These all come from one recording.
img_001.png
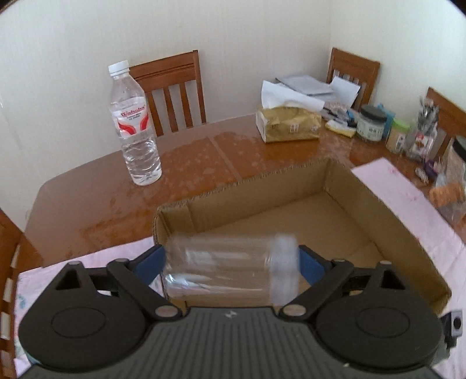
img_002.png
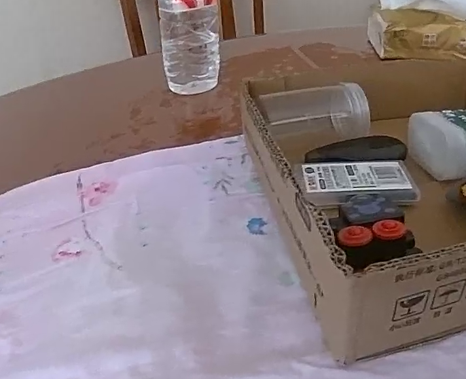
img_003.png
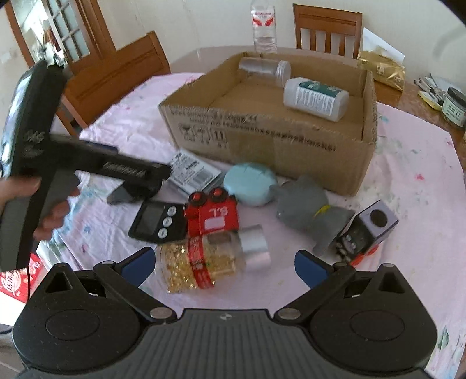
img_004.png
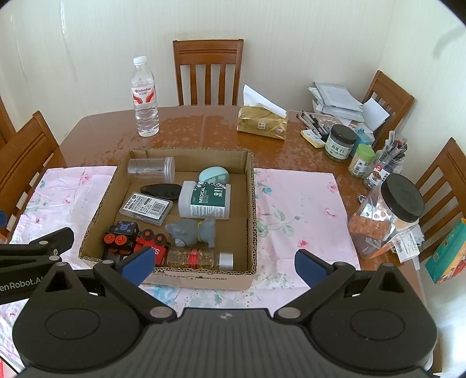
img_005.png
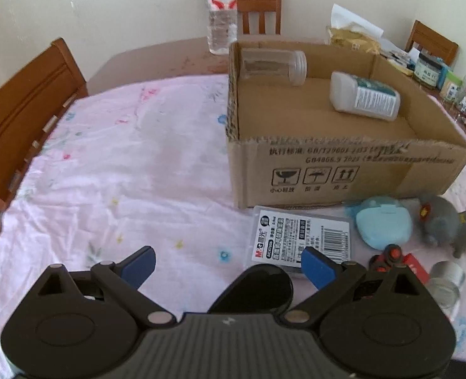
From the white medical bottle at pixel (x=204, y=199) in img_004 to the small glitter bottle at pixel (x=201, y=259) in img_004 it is 0.098 m.
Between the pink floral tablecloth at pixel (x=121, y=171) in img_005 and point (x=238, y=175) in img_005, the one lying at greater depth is the pink floral tablecloth at pixel (x=121, y=171) in img_005.
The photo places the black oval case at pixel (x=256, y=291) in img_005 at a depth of 0.132 m.
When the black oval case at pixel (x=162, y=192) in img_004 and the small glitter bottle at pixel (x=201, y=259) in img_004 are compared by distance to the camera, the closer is the small glitter bottle.
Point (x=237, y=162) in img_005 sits 0.151 m from the camera.
